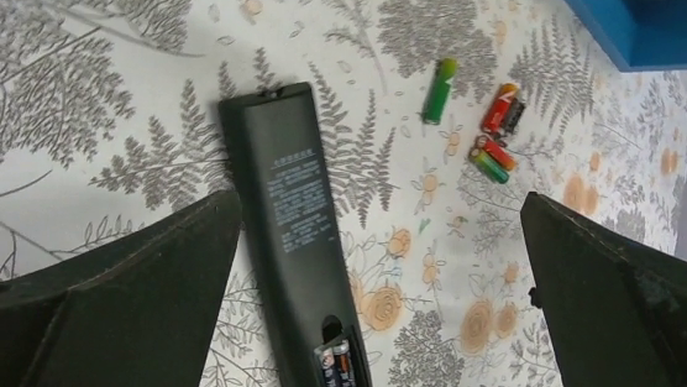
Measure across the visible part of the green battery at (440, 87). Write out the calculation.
Physical span: about 4.4 cm
Edge pixels: (429, 123), (451, 58)
Span in the image = sqrt((451 - 429)^2 + (123 - 58)^2) = 69 px
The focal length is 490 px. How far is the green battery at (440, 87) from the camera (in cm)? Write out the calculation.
Distance = focal length * physical span / span in the image = 490 * 4.4 / 69 = 31.2 cm
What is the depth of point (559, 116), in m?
0.429
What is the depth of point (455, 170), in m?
0.330
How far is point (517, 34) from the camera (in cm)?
37.2
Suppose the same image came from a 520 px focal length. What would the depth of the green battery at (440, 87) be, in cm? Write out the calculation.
Distance = focal length * physical span / span in the image = 520 * 4.4 / 69 = 33.2 cm
